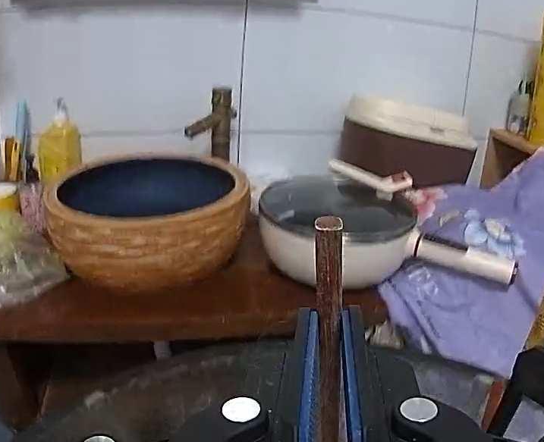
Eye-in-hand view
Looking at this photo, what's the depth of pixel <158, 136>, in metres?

approximately 1.053 m

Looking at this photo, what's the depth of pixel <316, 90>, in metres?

approximately 1.074 m

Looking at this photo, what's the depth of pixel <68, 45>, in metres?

approximately 0.930 m

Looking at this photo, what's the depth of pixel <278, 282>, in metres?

approximately 0.813 m

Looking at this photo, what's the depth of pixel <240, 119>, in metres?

approximately 1.071 m

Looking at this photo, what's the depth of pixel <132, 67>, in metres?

approximately 0.978 m

